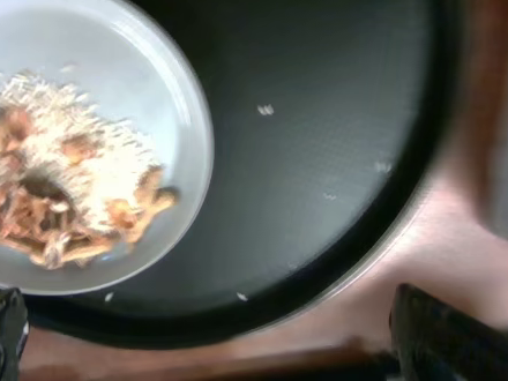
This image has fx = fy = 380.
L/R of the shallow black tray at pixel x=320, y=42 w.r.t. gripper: right
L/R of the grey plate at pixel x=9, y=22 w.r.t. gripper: left
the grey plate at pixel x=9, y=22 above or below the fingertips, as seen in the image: above
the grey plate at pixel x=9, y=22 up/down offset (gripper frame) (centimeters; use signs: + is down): -5.7
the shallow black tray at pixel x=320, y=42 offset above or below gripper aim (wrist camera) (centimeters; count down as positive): -4.3
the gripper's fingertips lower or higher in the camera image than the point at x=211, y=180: lower
